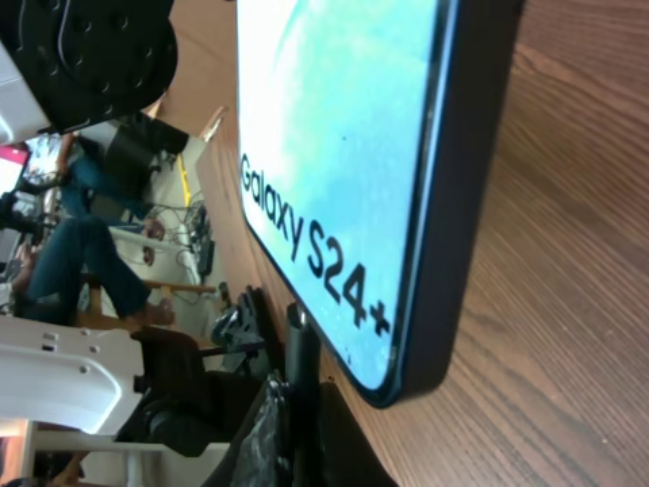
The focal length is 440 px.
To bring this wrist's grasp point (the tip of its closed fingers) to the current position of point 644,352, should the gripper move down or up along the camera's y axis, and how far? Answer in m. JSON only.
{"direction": "down", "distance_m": 0.025}

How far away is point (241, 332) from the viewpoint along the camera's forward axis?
50.6cm

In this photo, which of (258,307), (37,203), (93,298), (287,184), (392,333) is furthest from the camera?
(37,203)

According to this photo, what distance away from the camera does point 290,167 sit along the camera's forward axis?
0.073 metres

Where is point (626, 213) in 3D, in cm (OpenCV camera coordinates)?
(18.4, -1.8, 27.0)

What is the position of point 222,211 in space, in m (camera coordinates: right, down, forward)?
(-0.168, -0.052, 0.717)

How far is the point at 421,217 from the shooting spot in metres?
0.041

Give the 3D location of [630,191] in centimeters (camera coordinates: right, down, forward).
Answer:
(18.7, -3.2, 27.1)

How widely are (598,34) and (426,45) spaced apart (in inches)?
14.22

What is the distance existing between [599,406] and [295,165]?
0.264 metres

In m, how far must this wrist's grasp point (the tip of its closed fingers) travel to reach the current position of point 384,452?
0.290

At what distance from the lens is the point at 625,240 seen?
26.6cm

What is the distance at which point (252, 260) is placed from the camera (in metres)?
0.595

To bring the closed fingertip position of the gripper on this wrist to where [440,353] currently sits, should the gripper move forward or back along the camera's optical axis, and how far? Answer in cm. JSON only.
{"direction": "back", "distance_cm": 4.7}

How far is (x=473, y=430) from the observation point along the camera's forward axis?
0.984ft

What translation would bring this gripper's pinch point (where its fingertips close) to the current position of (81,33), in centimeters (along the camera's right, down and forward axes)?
(-9.7, -12.1, 8.1)

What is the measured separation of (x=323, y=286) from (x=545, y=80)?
0.346 m

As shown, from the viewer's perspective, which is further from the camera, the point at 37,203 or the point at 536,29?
the point at 37,203

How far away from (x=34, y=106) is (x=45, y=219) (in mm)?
3383

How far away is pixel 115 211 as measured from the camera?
11.269 ft

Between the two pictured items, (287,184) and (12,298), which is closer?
(287,184)

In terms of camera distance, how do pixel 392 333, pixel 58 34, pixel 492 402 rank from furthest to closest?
pixel 492 402
pixel 58 34
pixel 392 333

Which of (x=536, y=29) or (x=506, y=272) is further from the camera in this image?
(x=536, y=29)

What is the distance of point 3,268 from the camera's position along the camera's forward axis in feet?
9.587

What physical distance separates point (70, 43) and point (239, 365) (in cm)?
37.0

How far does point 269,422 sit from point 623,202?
0.284 metres

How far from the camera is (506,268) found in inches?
12.47
